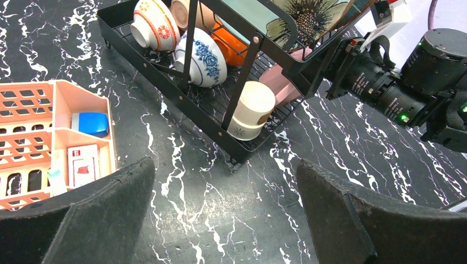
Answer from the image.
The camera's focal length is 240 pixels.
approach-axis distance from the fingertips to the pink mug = 25 cm
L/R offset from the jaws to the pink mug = right 10 cm
